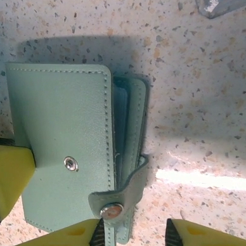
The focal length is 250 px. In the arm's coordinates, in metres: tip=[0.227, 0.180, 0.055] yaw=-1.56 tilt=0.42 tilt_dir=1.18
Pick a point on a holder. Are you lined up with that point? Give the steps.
Holder: pixel (64, 142)
Where the gripper would land: (168, 177)
Error right in the picture ~ -0.053 m
Error up in the picture ~ 0.021 m
Picture right, in the arm's axes = (cos(yaw), sin(yaw)) = (cos(-1.56), sin(-1.56)) = (0.011, -1.000)
Picture up, in the arm's axes = (-sin(yaw), cos(yaw)) = (1.000, 0.011)
Move = error right * picture right + error up * picture up = -0.053 * (0.011, -1.000) + 0.021 * (1.000, 0.011) = (0.020, 0.053) m
New position = tip + move = (0.227, 0.180) + (0.020, 0.053) = (0.247, 0.233) m
Length of the move = sqrt(0.020**2 + 0.053**2) = 0.057 m
Lined up (within 0.02 m)? 0.057 >= 0.02, so no
